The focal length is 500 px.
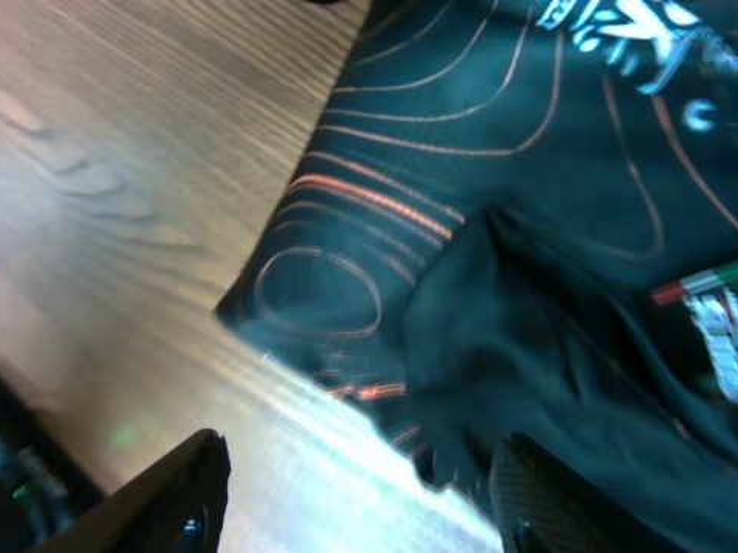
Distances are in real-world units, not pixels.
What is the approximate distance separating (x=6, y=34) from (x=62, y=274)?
0.478 feet

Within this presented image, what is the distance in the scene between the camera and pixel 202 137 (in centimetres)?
23.7

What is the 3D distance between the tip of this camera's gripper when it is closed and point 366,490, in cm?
15.4

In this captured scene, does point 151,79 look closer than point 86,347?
Yes

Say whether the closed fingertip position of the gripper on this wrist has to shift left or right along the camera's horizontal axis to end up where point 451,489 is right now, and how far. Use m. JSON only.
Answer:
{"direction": "right", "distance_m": 0.036}

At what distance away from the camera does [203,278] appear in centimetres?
25.5

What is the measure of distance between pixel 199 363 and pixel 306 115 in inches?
5.70

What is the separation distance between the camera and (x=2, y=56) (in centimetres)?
29.4

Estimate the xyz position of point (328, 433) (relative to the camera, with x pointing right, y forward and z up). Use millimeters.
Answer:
(-20, 238, -75)

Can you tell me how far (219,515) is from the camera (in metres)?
0.091

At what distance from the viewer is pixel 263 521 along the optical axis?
26.8cm

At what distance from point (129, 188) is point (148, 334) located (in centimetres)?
8.3

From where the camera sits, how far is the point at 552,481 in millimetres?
71

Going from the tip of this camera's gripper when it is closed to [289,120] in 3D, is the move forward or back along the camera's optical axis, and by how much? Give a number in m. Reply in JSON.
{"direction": "forward", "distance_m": 0.119}

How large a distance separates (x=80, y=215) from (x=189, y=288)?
91 mm

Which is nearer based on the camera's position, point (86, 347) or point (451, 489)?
point (451, 489)

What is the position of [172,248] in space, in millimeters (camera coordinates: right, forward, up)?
(-104, 261, 15)

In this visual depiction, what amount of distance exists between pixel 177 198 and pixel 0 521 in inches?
9.03

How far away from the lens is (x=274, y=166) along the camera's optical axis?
22.2cm

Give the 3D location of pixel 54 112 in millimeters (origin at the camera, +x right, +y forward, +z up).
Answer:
(-182, 282, 95)

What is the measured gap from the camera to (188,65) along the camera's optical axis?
0.233m

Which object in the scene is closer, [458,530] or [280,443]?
[458,530]

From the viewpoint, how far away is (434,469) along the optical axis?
200 millimetres

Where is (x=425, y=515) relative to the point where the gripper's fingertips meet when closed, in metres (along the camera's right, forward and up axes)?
(0.027, 0.127, -0.072)

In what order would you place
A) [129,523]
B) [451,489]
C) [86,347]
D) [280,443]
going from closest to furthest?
[129,523] → [451,489] → [280,443] → [86,347]

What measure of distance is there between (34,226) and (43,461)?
159mm

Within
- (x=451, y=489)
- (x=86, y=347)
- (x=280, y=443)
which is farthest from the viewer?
(x=86, y=347)
